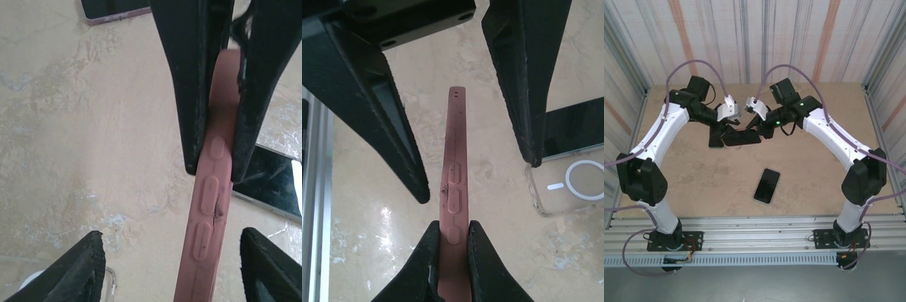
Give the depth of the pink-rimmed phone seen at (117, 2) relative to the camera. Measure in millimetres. Somewhere near 456 mm.
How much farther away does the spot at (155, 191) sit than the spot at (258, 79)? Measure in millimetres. By about 269 mm.
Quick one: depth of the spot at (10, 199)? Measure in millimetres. Roughly 341 mm from the viewpoint.
